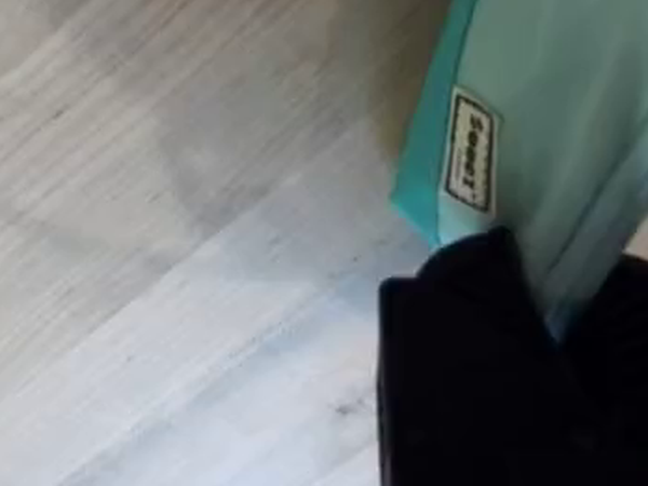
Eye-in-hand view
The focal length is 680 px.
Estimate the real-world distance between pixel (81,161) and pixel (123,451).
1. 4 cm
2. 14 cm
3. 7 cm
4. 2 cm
2
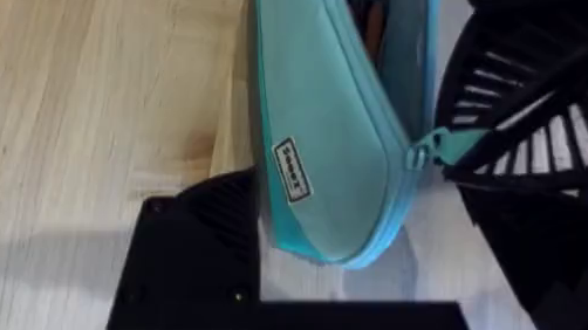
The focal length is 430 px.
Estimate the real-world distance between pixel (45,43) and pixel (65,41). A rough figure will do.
1 cm.
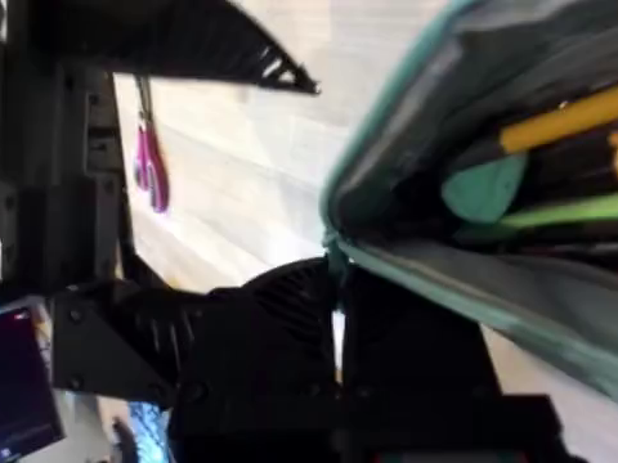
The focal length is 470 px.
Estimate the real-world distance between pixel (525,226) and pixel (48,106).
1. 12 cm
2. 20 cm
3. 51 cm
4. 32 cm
2
